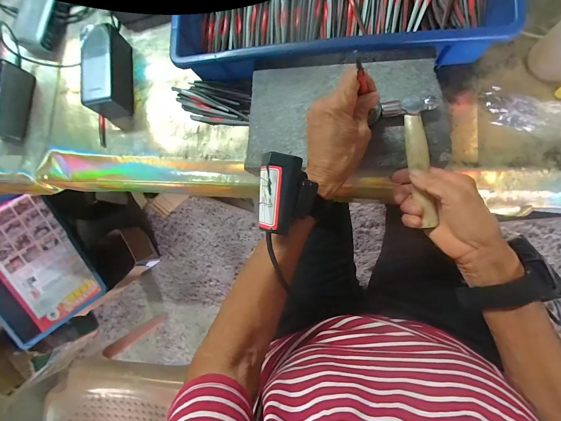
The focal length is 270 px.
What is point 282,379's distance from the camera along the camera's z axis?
249mm

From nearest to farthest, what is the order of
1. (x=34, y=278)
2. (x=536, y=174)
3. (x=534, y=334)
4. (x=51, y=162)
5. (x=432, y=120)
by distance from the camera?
(x=534, y=334) → (x=432, y=120) → (x=536, y=174) → (x=51, y=162) → (x=34, y=278)

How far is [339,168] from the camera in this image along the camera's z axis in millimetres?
251

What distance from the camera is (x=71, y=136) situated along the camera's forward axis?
17.72 inches

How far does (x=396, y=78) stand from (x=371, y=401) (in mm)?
339

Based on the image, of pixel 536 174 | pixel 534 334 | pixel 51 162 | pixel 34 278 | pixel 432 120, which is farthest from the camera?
pixel 34 278

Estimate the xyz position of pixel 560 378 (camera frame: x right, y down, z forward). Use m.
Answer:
(0.239, 0.143, 0.227)

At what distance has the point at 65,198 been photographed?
834 mm

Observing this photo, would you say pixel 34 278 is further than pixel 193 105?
Yes

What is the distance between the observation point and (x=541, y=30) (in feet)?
1.15

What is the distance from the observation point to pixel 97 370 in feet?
1.78

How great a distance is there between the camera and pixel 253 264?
10.55 inches

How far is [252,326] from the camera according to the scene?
9.84 inches

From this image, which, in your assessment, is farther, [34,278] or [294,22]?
[34,278]

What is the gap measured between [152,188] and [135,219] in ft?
2.17

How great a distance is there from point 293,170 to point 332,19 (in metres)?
0.27

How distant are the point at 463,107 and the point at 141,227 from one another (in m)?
1.06

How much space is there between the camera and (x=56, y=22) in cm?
46.6

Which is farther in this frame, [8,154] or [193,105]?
[8,154]

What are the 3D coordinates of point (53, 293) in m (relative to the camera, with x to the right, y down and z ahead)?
(-0.701, 0.258, 0.823)

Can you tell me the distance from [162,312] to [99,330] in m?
0.24

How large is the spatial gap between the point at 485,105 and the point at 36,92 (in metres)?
0.74

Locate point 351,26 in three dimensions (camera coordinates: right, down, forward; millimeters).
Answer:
(95, -247, 357)
